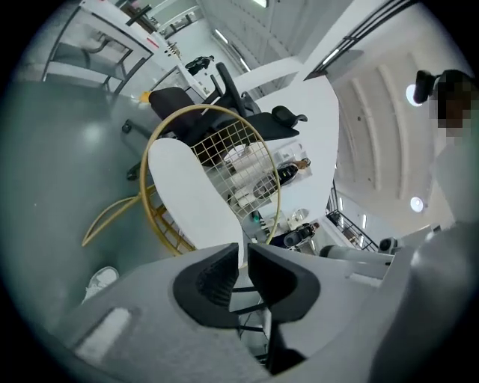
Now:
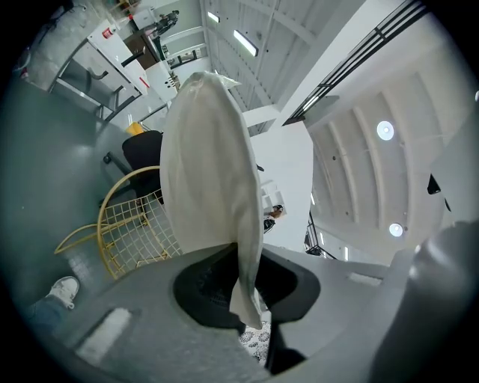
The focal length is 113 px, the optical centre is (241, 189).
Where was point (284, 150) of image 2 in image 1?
[308, 107]
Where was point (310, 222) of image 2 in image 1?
[332, 186]
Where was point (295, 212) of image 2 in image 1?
[319, 174]
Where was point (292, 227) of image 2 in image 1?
[316, 189]
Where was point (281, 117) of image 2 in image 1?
[304, 70]
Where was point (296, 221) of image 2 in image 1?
[320, 183]
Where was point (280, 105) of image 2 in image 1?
[302, 57]
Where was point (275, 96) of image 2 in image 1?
[295, 48]
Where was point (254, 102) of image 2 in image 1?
[269, 56]
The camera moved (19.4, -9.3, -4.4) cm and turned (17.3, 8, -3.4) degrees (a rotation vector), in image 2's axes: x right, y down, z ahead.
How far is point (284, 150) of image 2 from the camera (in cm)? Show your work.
Match in image 1: (308, 107)
Lens distortion: too large to triangulate
Estimated depth ≈ 293.9 cm
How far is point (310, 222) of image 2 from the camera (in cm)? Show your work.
Match in image 1: (332, 186)
Lens distortion: too large to triangulate
Estimated depth ≈ 447.7 cm
